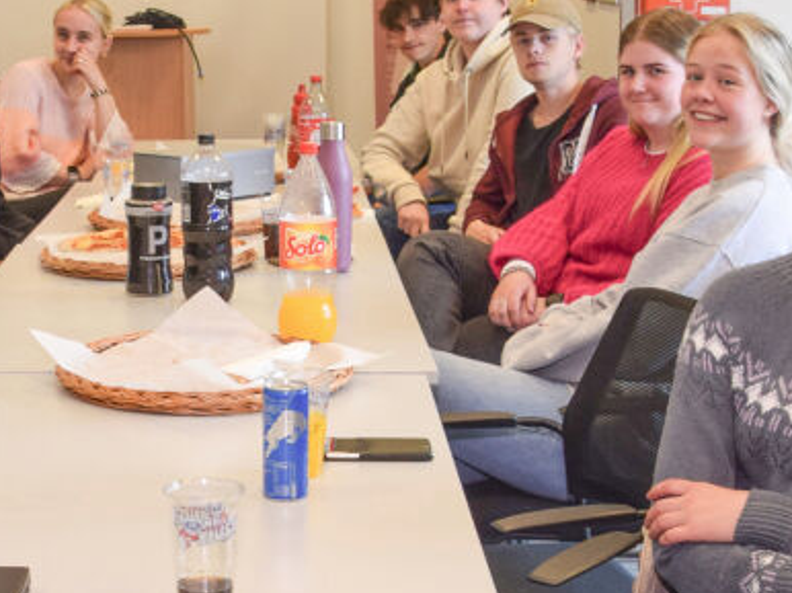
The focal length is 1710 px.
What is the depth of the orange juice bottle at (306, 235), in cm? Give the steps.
Opposite edges: (306, 153), (306, 342)
Physical size ≈ 33.8 cm
Size in pixels = 342 - 153 = 189 px
Depth = focal length * physical size / size in pixels = 1710 * 33.8 / 189 = 305.8 cm
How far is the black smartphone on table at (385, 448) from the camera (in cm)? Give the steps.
Opposite edges: (326, 449), (432, 449)
Physical size ≈ 13.3 cm
Size in pixels = 432 - 326 = 106 px
Depth = focal length * physical size / size in pixels = 1710 * 13.3 / 106 = 214.6 cm
